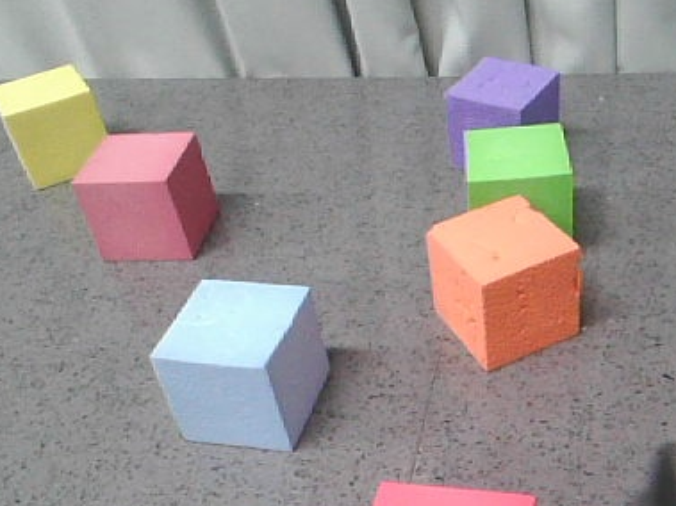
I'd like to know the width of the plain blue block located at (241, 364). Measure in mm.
91 mm.
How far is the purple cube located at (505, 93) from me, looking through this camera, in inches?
23.1 in.
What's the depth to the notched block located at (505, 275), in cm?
43.7 cm.
